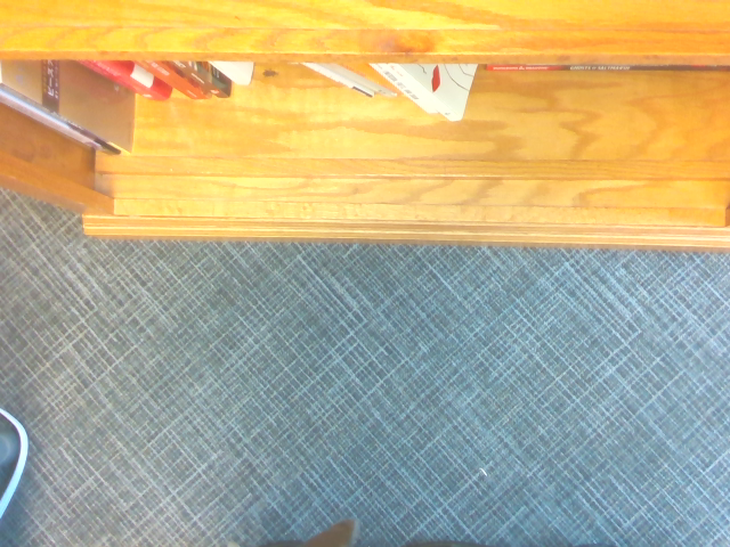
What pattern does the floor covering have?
It has a crosshatched pattern of thin, light diagonal lines.
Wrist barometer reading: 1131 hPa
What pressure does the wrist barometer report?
1131 hPa
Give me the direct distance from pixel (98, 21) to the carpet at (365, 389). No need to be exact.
I'd say 73 cm.
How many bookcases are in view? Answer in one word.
One
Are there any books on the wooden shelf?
Yes, there are several books on the shelf.
